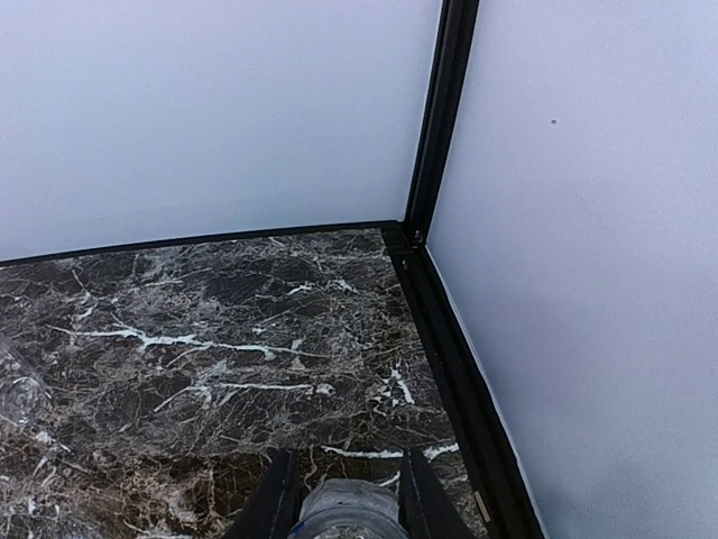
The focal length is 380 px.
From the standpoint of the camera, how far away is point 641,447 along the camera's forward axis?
0.187m

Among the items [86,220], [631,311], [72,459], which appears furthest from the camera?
[86,220]

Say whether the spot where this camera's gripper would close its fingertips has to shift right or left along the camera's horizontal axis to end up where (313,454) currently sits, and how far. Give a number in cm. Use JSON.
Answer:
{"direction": "left", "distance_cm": 2.9}

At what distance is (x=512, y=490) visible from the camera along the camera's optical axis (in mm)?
300

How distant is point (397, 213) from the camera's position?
547 millimetres

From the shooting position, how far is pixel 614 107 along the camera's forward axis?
0.197 meters

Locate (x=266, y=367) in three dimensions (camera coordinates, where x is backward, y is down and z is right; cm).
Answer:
(-34.8, 9.1, -7.7)

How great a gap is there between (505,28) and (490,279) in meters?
0.254

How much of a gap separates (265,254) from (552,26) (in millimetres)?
386

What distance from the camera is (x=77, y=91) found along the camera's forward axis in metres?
0.321

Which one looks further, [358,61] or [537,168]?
[358,61]

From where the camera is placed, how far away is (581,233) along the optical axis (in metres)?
0.247

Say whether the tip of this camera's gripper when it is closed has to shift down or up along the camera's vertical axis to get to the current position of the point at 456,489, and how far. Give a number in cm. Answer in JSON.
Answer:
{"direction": "down", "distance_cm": 12.8}

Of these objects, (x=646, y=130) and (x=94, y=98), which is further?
(x=94, y=98)

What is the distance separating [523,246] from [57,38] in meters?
0.519

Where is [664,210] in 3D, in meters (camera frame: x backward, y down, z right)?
(-0.172, -0.035, 0.186)

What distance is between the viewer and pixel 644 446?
0.605 feet

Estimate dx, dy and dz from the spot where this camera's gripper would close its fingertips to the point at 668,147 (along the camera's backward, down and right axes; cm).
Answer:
(-6.9, -12.3, 18.6)

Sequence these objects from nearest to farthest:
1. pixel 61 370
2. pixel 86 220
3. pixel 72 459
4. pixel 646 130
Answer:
1. pixel 646 130
2. pixel 72 459
3. pixel 61 370
4. pixel 86 220

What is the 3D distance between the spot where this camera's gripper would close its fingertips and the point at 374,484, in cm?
22.0

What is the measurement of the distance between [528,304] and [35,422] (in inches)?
19.15

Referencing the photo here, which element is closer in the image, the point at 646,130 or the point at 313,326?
the point at 646,130

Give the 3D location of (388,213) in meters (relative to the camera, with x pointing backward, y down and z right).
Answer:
(-0.543, -0.081, 0.057)

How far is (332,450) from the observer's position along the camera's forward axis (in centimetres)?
29.7

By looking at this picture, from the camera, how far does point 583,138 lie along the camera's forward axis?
232 mm

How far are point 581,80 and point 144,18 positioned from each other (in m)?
0.400

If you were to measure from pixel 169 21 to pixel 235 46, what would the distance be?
75 mm
